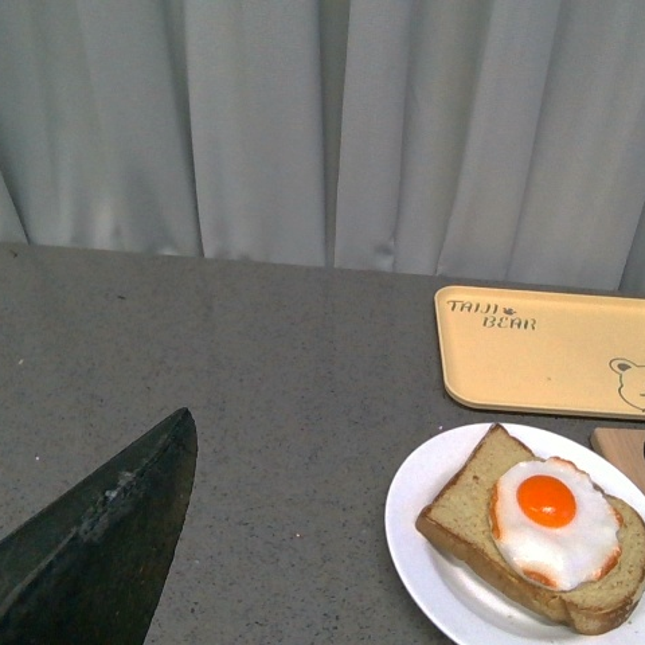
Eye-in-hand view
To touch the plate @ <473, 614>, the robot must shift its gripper 55mm to the right, 248mm down and 117mm forward.
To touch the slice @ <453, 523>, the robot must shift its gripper 46mm to the right, 215mm down and 159mm forward.
